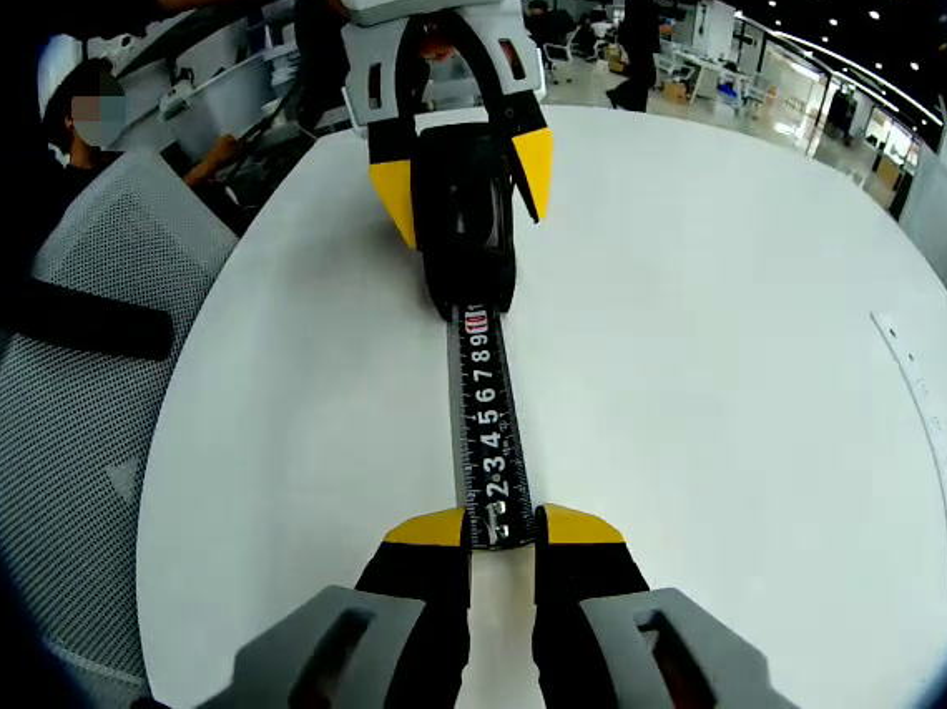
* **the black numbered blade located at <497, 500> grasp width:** 2.2 cm
